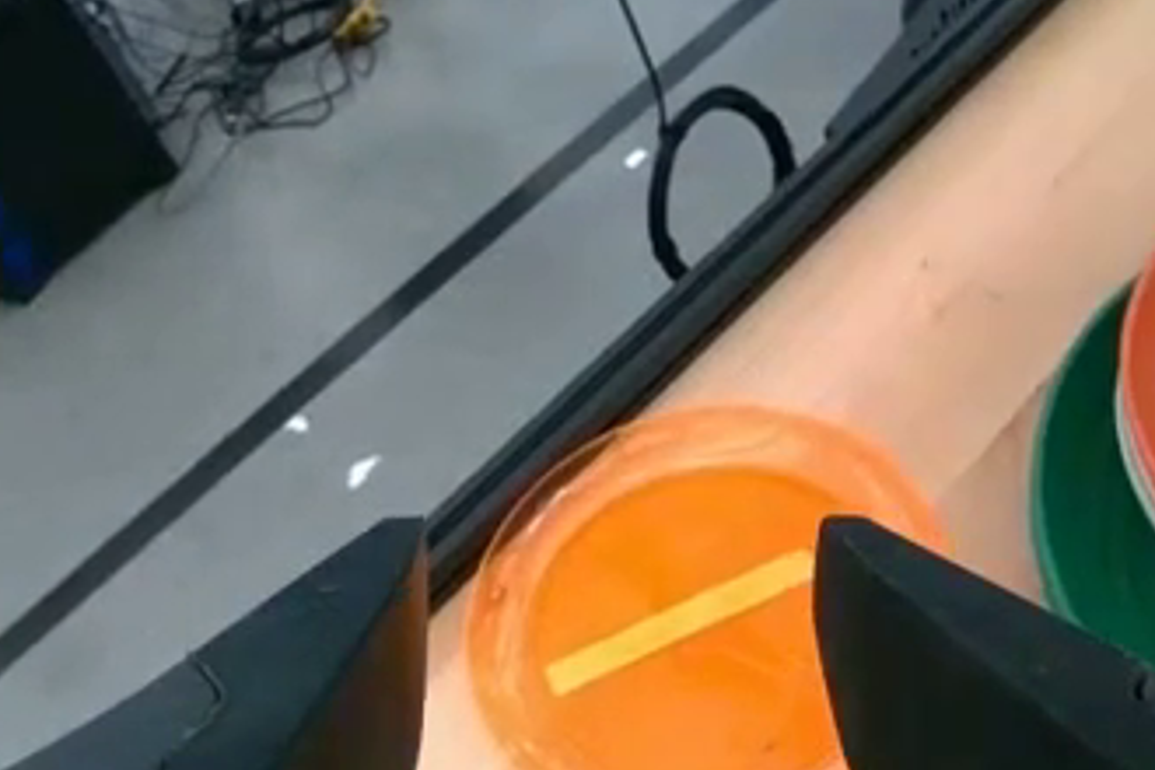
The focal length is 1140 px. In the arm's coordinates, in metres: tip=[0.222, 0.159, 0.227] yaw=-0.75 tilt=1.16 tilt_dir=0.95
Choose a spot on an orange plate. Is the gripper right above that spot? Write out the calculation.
Orange plate: at (680, 663)
Where the gripper would land: below the picture
Error right in the picture ≈ -0.026 m
Error up in the picture ≈ 0.130 m
Picture right, in the arm's axes = (cos(yaw), sin(yaw)) = (cos(-0.75), sin(-0.75)) = (0.732, -0.682)
Picture up, in the arm's axes = (-sin(yaw), cos(yaw)) = (0.682, 0.732)
Move = error right × picture right + error up × picture up = -0.026 × (0.732, -0.682) + 0.130 × (0.682, 0.732) = (0.070, 0.113) m
Goal = tip + move = (0.222, 0.159) + (0.070, 0.113) = (0.292, 0.272) m
Distance to move = √(0.070² + 0.113²) = 0.133 m
Lined up (within 0.02 m)? 0.133 ≥ 0.02, so no
